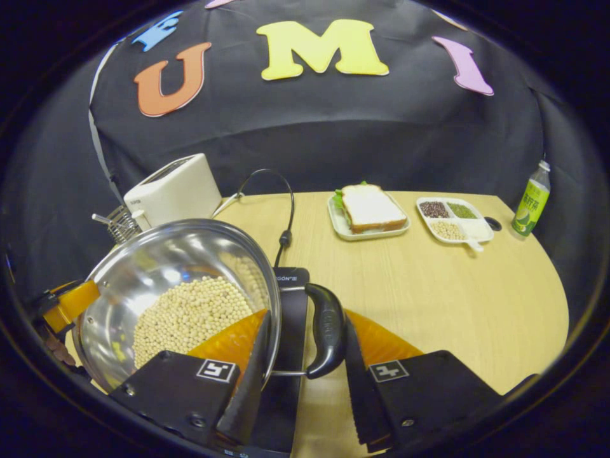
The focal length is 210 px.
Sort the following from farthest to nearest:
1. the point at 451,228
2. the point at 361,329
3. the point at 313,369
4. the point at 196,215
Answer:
the point at 196,215 > the point at 451,228 > the point at 361,329 > the point at 313,369

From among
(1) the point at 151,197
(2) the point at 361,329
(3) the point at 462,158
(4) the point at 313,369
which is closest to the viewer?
(4) the point at 313,369

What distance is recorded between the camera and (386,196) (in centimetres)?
39.8

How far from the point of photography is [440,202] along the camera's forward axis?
1.307 ft

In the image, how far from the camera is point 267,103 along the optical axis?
0.476 meters

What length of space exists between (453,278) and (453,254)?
60 millimetres

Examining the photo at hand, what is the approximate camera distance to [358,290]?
267 millimetres

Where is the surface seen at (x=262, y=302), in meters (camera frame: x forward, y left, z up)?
(0.173, 0.038, -0.076)

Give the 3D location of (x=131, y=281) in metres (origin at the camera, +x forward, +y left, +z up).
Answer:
(0.199, 0.242, -0.081)

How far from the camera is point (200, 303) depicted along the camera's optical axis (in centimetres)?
20.0

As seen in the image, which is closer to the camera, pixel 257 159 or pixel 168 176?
pixel 168 176

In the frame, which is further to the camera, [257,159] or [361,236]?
[257,159]

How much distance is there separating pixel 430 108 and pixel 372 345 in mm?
666

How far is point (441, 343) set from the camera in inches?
6.81

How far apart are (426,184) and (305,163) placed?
1.320 ft

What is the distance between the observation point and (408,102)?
0.421 metres

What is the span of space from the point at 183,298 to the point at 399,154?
0.645m

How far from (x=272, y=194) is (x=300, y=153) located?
17.0cm

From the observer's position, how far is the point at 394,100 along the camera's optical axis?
1.405 ft

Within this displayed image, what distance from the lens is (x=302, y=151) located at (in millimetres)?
562

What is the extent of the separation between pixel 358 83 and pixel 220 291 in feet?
2.070

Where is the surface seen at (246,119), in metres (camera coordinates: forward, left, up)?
(0.503, 0.168, 0.365)

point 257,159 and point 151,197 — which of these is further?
point 257,159
